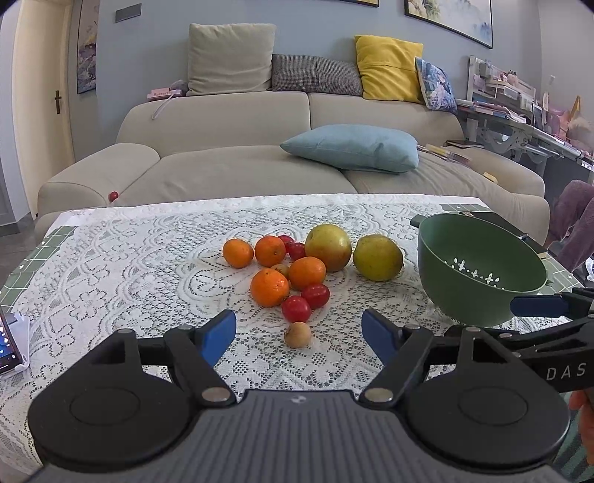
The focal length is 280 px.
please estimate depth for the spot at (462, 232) 388 mm
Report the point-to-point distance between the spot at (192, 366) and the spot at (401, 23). 1923 mm
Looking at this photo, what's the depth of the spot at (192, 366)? 72 mm
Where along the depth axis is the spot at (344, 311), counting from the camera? 323 mm
